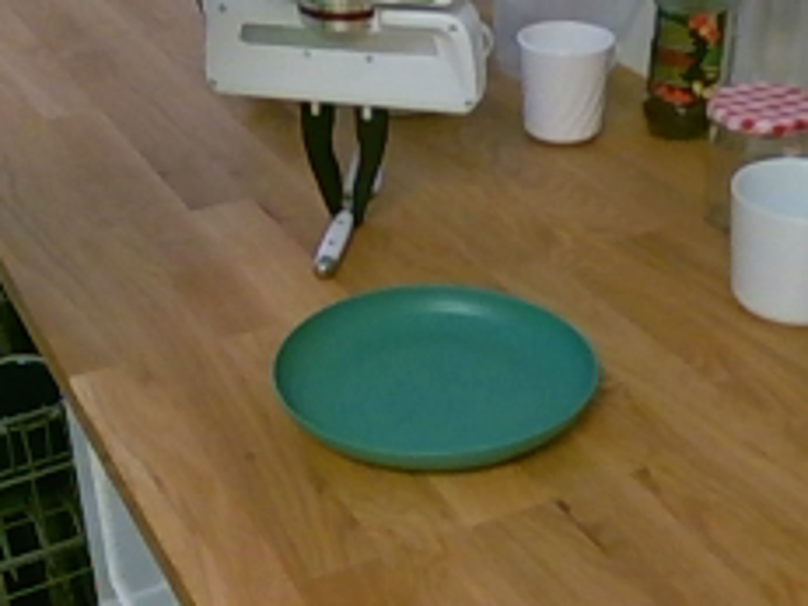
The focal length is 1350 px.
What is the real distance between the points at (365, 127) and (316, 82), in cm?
4.8
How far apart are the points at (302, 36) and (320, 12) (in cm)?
3.0
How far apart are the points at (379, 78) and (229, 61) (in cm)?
11.1
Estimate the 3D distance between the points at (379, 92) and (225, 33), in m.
0.12
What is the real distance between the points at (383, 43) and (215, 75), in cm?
12.9
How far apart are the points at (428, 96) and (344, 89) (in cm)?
6.1
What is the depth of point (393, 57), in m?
0.93
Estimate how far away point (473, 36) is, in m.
0.92
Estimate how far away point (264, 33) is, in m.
0.95
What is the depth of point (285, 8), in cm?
93.1
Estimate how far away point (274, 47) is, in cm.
94.8
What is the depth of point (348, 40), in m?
0.94
